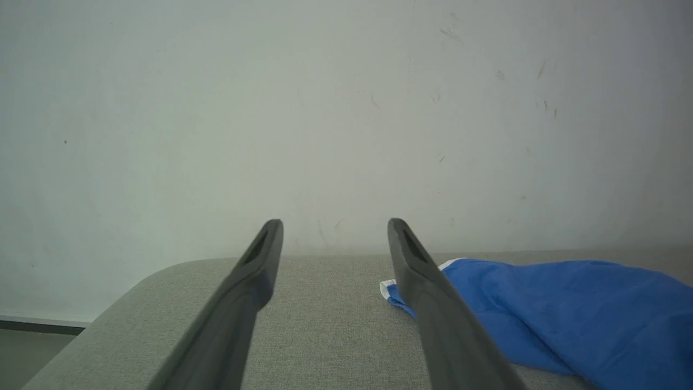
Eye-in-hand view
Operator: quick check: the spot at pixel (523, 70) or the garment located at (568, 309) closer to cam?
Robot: The garment located at (568, 309) sits closer.
